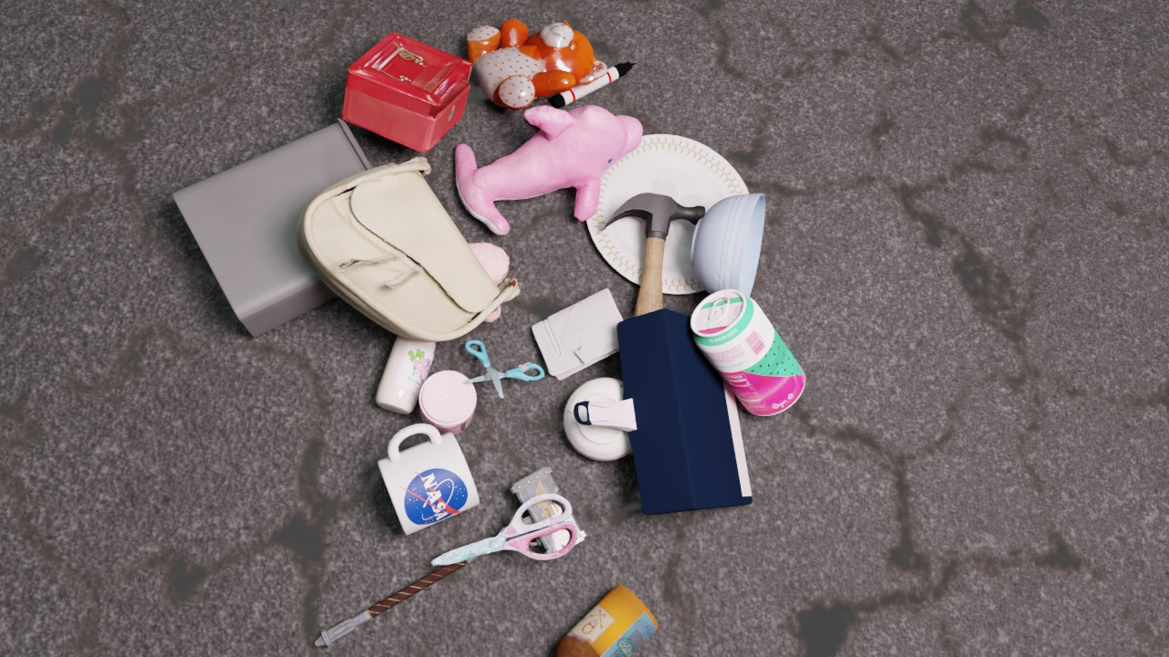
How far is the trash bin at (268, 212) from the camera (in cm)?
103.4
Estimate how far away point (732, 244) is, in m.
1.047
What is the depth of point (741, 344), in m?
1.003
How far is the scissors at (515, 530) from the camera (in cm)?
96.3
